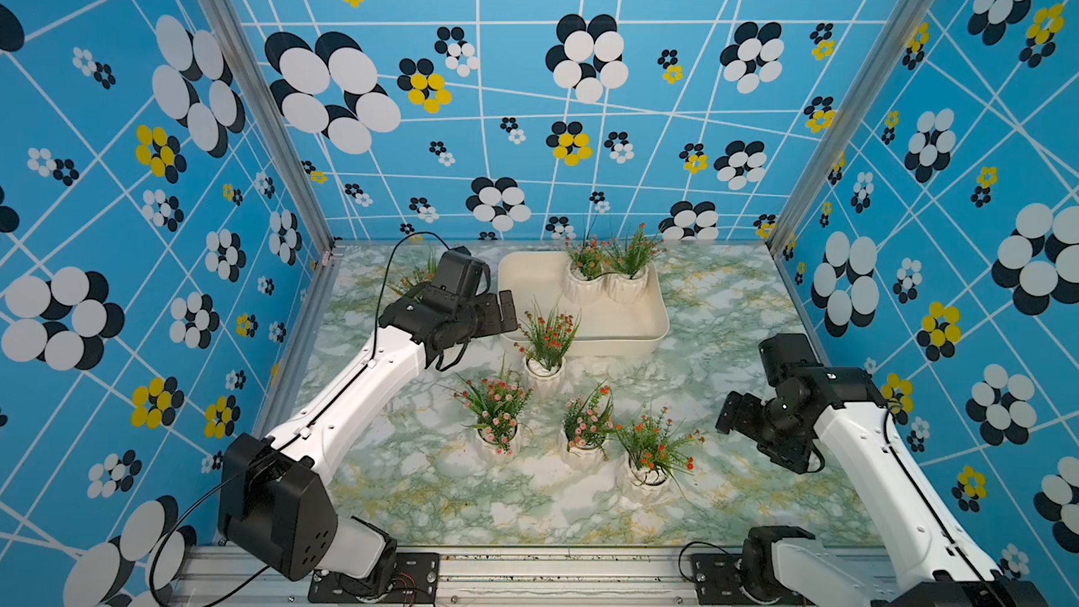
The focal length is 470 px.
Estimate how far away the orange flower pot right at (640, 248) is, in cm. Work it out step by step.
Endpoints: (621, 261), (659, 234)
Actual size: about 10.6 cm
Apparent size = sqrt((659 - 621)^2 + (261 - 234)^2) = 47 px
Distance = focal length * actual size / apparent size = 470 * 10.6 / 47 = 106.0 cm
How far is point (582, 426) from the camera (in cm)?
77.1
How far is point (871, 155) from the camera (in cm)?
94.7
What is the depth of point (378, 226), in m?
1.232
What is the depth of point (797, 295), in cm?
117.6
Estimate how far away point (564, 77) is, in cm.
93.4
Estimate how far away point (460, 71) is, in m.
0.924
